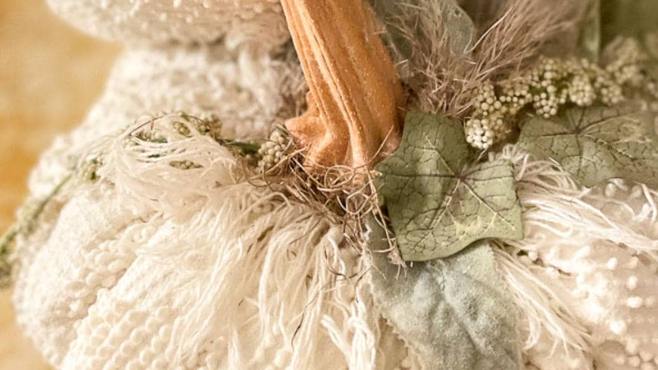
What is the depth value of the white berry cluster seen at (556, 91)? Roughly is fine. 429 mm.
What's the range from the camera to the surface at (617, 178)? Roughly is fine. 408 mm.
Determine whether the surface at (351, 214) is positioned at a distance of less than 500 mm from the camera. Yes or no? Yes.
How much distance separates the camera from the surface at (403, 348)? Roughly is fine. 396 mm.
Estimate depth: the surface at (161, 279). Roughly is fine. 398 mm.
I'd like to know the distance between the white berry cluster seen at (556, 91) and the surface at (351, 214). Roughly is fine. 86 mm.
